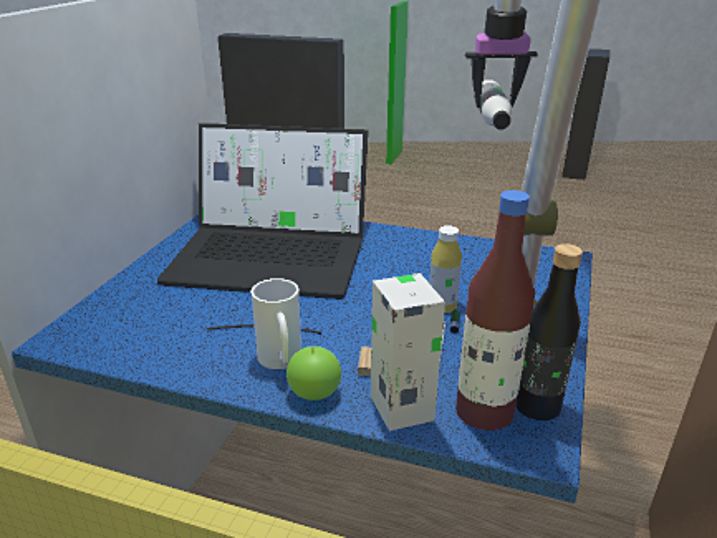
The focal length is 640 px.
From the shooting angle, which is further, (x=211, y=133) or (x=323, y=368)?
(x=211, y=133)

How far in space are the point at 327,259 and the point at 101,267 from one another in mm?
401

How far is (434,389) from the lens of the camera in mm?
800

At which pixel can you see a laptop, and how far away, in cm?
[275,209], 129.7 cm

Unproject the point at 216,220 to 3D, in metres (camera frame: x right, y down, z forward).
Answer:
(-0.290, -0.097, 1.318)

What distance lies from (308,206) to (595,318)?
4.501 feet

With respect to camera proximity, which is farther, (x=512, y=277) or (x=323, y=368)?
(x=323, y=368)

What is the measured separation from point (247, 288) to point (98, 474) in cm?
73.1

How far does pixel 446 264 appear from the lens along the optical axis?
3.340 ft

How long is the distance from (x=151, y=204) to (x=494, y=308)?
0.775 metres

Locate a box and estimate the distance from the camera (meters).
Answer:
(406, 350), 0.755 meters

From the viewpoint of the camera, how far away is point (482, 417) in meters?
0.804

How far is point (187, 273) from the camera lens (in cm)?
115.0

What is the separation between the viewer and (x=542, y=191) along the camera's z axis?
903mm

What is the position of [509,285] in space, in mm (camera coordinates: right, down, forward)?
(168, 19, 722)

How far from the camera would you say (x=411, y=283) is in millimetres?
776

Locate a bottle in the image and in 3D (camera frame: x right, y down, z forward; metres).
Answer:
(446, 267), at (0.138, -0.002, 1.021)

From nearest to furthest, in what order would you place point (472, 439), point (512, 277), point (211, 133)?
point (512, 277), point (472, 439), point (211, 133)

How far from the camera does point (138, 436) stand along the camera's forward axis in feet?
4.289

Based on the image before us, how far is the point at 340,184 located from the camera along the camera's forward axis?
4.175ft
